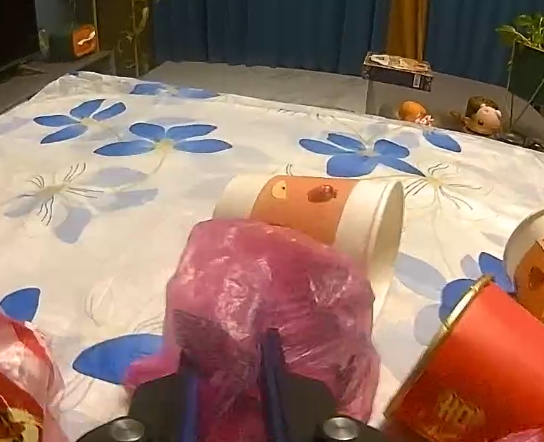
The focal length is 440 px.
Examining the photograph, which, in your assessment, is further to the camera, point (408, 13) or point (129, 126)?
point (408, 13)

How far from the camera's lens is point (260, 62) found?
3117mm

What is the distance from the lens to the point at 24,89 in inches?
55.32

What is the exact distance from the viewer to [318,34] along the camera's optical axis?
9.626ft

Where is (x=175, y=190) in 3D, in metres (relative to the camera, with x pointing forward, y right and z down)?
(0.309, -0.069, -0.022)

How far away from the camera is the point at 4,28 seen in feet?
4.563

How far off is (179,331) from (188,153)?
27.3 centimetres

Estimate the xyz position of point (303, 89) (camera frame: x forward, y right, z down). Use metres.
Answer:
(2.656, 0.201, -0.813)

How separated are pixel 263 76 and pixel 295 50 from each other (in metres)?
0.361

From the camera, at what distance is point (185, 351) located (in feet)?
0.334

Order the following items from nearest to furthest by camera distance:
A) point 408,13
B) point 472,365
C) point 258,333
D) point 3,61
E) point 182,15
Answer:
point 258,333 → point 472,365 → point 3,61 → point 408,13 → point 182,15

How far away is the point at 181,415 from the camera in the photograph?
8.0 cm

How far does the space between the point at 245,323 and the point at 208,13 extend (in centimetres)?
328.9

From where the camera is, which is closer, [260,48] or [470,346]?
[470,346]

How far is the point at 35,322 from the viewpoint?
0.641 feet

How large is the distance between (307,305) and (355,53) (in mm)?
3148

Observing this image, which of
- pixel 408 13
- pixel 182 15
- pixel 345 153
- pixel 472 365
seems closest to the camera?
pixel 472 365

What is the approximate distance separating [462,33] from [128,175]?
3.092m

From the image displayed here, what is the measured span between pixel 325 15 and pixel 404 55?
614 millimetres

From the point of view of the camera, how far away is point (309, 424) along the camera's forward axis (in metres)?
0.079

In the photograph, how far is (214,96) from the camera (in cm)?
48.4

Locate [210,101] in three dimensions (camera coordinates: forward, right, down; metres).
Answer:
(0.473, -0.066, -0.133)
